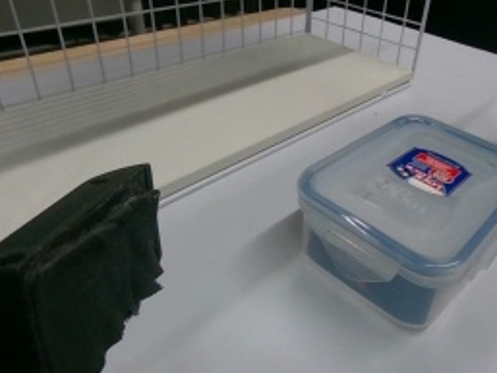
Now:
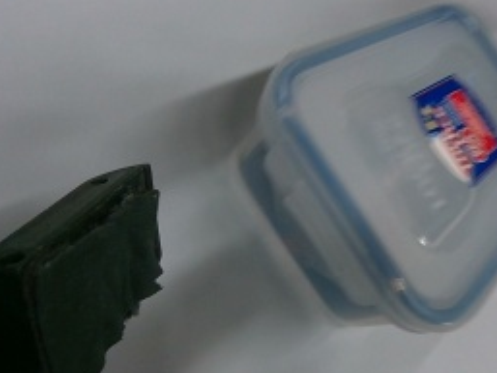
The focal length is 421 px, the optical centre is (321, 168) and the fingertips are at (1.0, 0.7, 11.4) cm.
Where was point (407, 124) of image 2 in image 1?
[388, 178]
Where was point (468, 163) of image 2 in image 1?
[440, 185]
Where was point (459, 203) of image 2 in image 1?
[439, 206]
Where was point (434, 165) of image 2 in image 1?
[414, 191]
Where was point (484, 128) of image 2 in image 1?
[446, 166]
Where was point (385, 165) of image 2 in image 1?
[379, 199]
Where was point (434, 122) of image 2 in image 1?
[407, 172]
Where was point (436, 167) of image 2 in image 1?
[416, 192]
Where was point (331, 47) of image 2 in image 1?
[328, 158]
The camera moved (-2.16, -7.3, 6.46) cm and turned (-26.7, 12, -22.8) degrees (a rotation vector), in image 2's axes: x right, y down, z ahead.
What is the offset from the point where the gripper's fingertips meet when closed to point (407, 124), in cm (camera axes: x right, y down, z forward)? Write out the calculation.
Same point in image 1: (388, 178)
Lens distortion: small
With the camera's turn undone = (388, 178) rotated by (26.7, -12, 22.8) degrees = (334, -15)
Disparity in y = -15 - 124 = -139 px
Pixels from centre = -15 - 168 = -183 px
Depth = (focal length · move down - pixels from centre · move ahead) / disparity = (421 · (-7.3) - (-183) · 6.46) / (-139) = (-3073.3 - (-1182.18)) / (-139) = -1891.12 / (-139) = 13.6 cm
Right of the camera = (x - centre x) · depth / focal length = (407 - 321) · 13.6 / 421 = 2.8 cm
Down from the camera = (y - centre y) · depth / focal length = (124 - 168) · 13.6 / 421 = -1.4 cm
From the fingertips = (right, down, depth) - fingertips = (2.8, -1.4, 13.6) - (1.0, 0.7, 11.4) = (1.8, -2.1, 2.2) cm
Would closing now pinch that exact spot? no
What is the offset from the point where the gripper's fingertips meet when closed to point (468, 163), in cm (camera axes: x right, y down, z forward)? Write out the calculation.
Same point in image 1: (440, 185)
Lens distortion: small
With the camera's turn undone = (440, 185) rotated by (26.7, -12, 22.8) degrees = (379, 16)
Disparity in y = 16 - 163 = -147 px
Pixels from centre = 16 - 168 = -152 px
Depth = (focal length · move down - pixels from centre · move ahead) / disparity = (421 · (-7.3) - (-152) · 6.46) / (-147) = (-3073.3 - (-981.92)) / (-147) = -2091.38 / (-147) = 14.2 cm
Right of the camera = (x - centre x) · depth / focal length = (468 - 321) · 14.2 / 421 = 5.0 cm
Down from the camera = (y - centre y) · depth / focal length = (163 - 168) · 14.2 / 421 = -0.2 cm
From the fingertips = (right, down, depth) - fingertips = (5.0, -0.2, 14.2) - (1.0, 0.7, 11.4) = (4.0, -0.9, 2.8) cm
Would closing now pinch that exact spot? no
